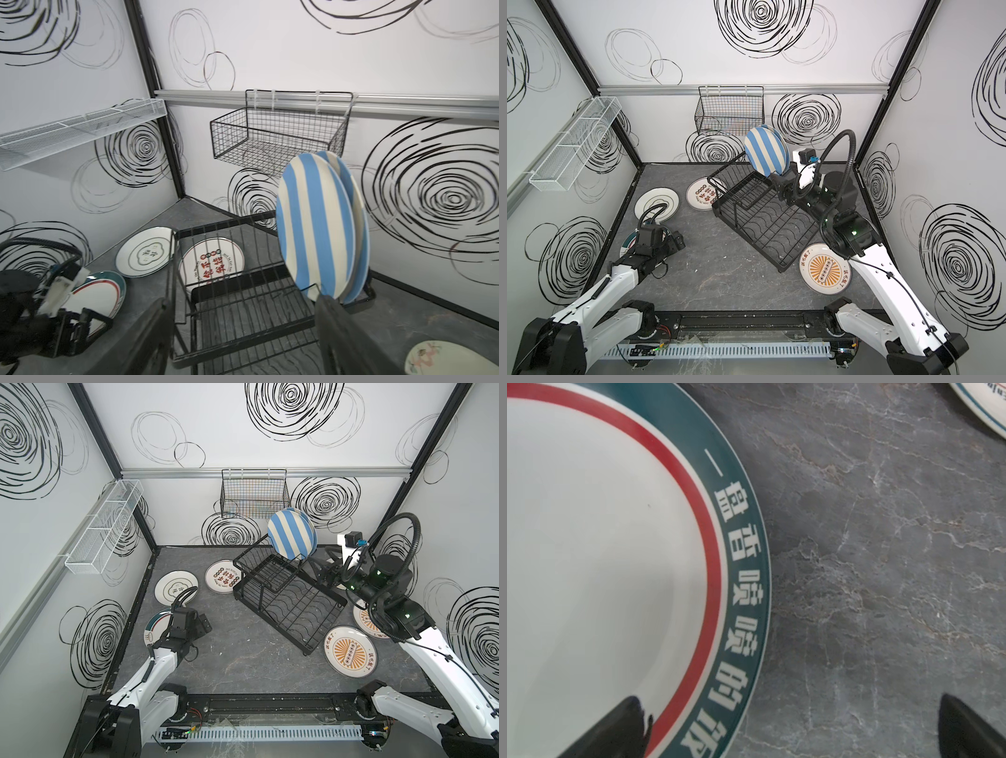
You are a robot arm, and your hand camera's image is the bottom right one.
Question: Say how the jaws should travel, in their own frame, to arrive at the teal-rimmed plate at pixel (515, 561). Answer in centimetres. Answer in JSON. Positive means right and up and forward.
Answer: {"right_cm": -11.3, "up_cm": 1.8, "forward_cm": 5.0}

